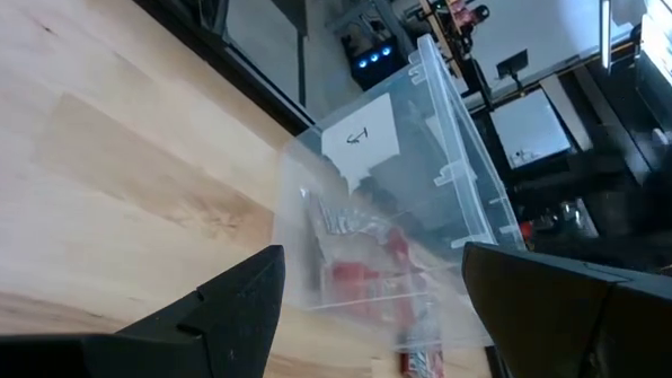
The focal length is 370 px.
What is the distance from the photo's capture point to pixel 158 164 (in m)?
0.21

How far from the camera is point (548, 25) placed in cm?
362.6

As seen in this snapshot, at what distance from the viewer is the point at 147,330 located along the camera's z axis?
60 mm

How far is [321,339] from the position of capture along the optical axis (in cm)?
27.9

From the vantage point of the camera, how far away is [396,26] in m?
2.97

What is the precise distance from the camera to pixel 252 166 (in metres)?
0.29

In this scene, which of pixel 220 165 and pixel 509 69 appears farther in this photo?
pixel 509 69

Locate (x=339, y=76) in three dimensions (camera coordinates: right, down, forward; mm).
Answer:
(29, -825, 2696)

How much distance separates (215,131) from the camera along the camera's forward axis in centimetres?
26.7

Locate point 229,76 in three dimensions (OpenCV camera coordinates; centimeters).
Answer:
(-8.7, -9.2, 30.1)

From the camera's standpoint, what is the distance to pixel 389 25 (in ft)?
9.80

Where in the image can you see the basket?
(427, 194)

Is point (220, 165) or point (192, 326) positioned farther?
point (220, 165)

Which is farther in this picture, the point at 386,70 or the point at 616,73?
the point at 616,73

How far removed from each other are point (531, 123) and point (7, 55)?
3.98 metres

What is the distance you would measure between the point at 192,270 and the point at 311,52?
2.39 meters

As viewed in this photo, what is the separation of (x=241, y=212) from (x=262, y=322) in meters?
0.18

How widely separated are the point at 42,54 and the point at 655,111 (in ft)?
15.44
